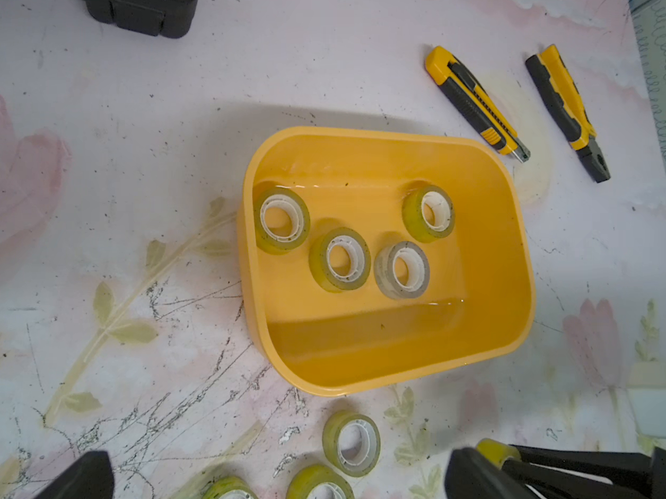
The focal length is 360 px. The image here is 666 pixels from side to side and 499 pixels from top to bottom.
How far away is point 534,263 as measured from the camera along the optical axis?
43.6cm

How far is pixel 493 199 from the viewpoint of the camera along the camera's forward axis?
1.124ft

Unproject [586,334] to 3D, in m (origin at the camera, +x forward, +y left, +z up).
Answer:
(0.458, -0.288, -0.094)

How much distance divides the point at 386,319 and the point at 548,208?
0.271 meters

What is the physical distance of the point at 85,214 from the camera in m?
0.218

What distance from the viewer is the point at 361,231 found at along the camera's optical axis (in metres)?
0.324

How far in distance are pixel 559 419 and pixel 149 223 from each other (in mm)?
443

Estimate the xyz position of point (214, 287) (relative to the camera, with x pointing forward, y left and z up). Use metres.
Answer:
(0.253, 0.088, -0.026)

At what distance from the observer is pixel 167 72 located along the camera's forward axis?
26.6 cm

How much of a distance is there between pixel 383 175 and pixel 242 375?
20.0cm

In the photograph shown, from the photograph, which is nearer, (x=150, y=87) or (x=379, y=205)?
(x=150, y=87)

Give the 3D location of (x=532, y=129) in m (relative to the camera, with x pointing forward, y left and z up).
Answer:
(0.481, -0.236, 0.134)

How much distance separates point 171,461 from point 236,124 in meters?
0.238

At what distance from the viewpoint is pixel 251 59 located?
0.305 metres

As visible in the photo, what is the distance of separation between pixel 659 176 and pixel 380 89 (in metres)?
0.493

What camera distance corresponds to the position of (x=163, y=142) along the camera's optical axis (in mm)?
254

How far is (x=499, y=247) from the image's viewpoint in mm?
344

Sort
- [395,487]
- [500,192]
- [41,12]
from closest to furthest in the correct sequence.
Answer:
[41,12] → [395,487] → [500,192]

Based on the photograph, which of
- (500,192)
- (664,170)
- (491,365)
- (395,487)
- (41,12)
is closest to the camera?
(41,12)

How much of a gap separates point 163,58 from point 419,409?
1.130 feet

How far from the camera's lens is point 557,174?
1.601 feet

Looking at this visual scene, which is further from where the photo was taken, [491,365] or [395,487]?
[491,365]

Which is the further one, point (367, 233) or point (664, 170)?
point (664, 170)
